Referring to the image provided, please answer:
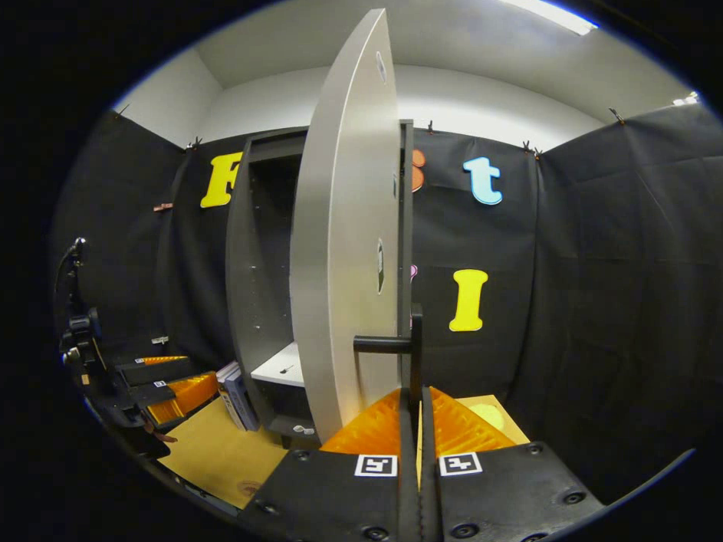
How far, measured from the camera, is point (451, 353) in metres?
0.935

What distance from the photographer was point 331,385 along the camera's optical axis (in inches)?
4.41

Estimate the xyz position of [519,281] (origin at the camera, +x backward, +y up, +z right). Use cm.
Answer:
(-91.5, -5.1, 68.2)

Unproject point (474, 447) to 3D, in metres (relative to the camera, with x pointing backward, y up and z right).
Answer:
(-0.061, -0.074, 0.037)

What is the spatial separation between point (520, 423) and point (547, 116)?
2.027 meters

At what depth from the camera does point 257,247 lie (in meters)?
0.579

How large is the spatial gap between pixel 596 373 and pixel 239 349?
1091 mm

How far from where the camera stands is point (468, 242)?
92.9 cm

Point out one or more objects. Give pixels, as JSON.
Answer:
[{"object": "black handle", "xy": [414, 356]}]

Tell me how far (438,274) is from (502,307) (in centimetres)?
34.2

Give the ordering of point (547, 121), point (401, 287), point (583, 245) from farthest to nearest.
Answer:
point (547, 121) → point (583, 245) → point (401, 287)

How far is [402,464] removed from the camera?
6.0cm

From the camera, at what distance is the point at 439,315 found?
93.5 centimetres

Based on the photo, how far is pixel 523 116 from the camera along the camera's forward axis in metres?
0.921

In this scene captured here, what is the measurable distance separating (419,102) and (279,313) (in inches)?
49.49

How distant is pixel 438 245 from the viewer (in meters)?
0.934

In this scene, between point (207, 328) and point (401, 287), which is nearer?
point (401, 287)

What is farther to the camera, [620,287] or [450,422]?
[620,287]
